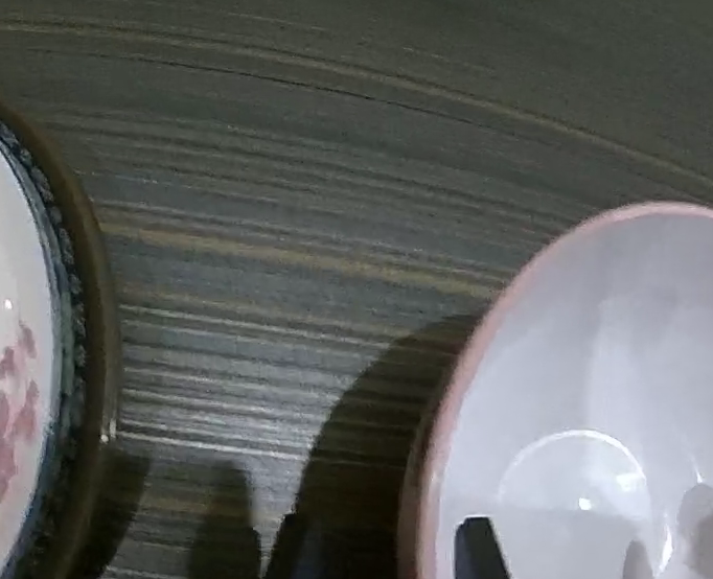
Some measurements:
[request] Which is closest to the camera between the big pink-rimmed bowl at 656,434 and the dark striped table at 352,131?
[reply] the big pink-rimmed bowl
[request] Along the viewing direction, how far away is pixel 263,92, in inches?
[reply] about 7.9 inches
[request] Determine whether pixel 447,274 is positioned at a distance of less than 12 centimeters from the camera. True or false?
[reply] false
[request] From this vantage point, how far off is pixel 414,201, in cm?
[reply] about 20.1 centimeters
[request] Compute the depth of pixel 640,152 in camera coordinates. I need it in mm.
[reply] about 236 millimeters
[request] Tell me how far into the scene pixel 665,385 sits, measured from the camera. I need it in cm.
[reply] about 16.8 centimeters
